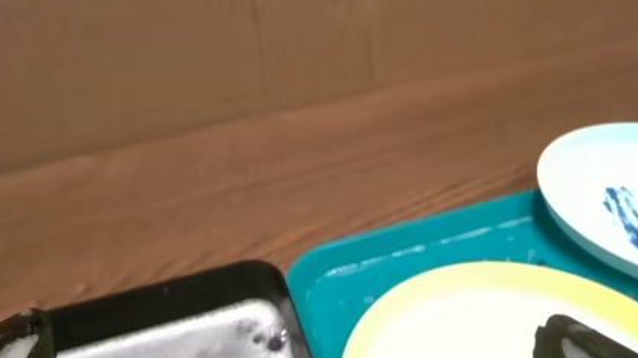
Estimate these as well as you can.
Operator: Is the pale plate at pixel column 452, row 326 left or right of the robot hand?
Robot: right
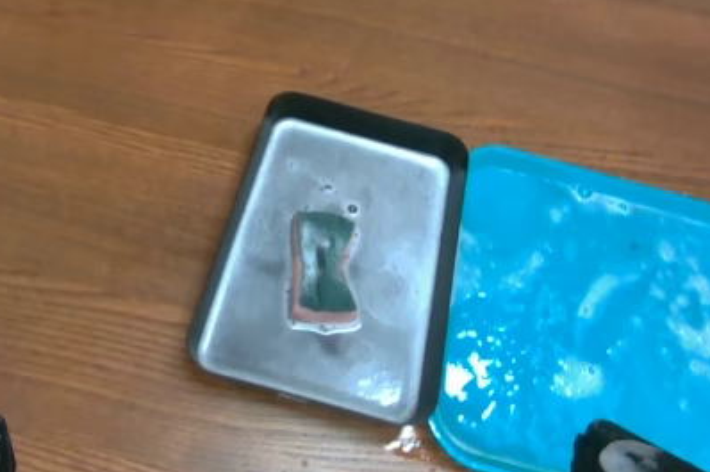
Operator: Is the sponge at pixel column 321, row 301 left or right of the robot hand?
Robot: right
